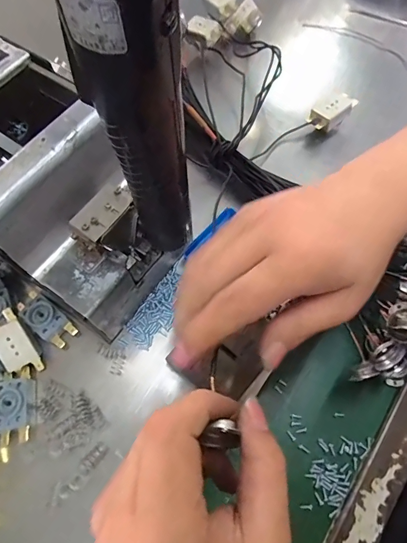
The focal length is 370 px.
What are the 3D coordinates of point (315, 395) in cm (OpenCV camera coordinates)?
(10.1, 11.1, 32.9)

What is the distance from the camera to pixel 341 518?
290mm

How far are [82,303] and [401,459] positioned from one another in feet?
0.943

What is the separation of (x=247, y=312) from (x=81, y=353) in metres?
0.203

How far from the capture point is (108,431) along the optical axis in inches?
11.60

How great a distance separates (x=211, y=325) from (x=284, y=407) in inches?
7.39

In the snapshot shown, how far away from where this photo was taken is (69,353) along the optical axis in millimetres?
323

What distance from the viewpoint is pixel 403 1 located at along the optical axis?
52.5 centimetres

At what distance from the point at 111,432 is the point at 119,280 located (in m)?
0.128

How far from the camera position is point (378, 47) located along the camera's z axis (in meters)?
0.478

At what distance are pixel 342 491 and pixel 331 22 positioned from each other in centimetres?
55.4

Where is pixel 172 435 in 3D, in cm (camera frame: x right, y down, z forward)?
(-1.2, 6.3, 14.1)

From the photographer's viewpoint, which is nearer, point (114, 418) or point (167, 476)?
point (167, 476)

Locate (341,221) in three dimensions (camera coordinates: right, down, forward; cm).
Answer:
(7.3, -2.6, 19.2)

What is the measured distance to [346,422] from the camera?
319mm

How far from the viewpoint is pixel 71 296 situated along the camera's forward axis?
258mm

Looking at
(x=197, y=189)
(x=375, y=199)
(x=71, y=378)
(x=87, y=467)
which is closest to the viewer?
(x=375, y=199)

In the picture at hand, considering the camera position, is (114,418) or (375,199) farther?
(114,418)

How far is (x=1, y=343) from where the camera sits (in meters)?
0.300

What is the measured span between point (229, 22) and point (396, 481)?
51.9 centimetres

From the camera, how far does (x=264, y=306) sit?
0.174m

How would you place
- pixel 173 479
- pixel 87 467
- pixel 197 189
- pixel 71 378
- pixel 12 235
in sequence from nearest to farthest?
pixel 173 479
pixel 12 235
pixel 87 467
pixel 71 378
pixel 197 189

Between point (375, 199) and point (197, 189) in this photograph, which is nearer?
point (375, 199)
